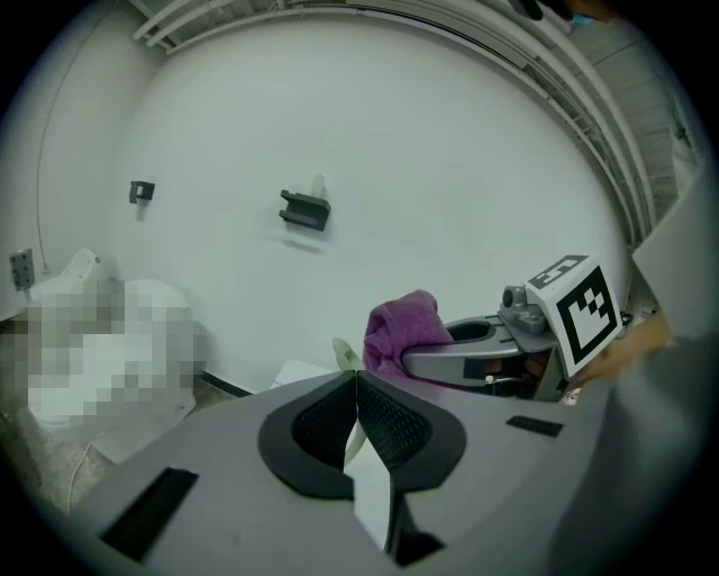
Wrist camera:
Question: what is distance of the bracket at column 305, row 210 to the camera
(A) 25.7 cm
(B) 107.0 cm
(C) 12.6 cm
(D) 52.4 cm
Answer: D

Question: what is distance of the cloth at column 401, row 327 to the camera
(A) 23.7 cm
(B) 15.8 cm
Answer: B

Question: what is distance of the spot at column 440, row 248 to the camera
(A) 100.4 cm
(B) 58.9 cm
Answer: B

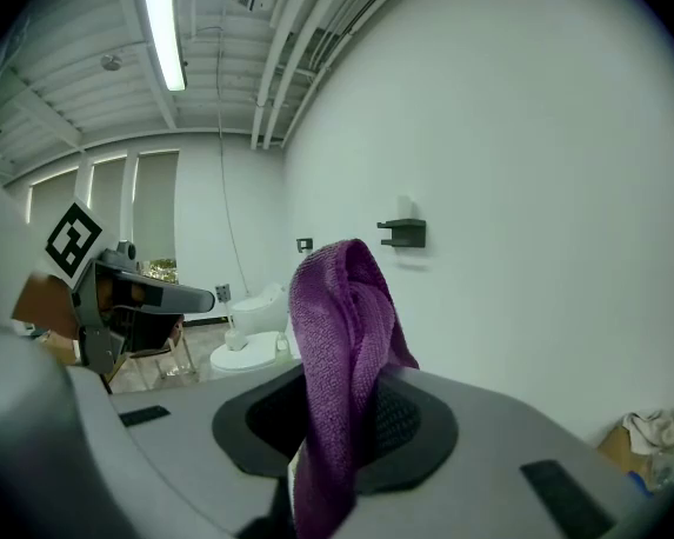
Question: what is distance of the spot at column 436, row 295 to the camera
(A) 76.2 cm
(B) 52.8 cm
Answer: B

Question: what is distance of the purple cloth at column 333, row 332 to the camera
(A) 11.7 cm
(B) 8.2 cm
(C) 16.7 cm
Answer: B

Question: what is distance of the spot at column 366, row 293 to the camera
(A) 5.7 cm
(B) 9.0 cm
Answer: B

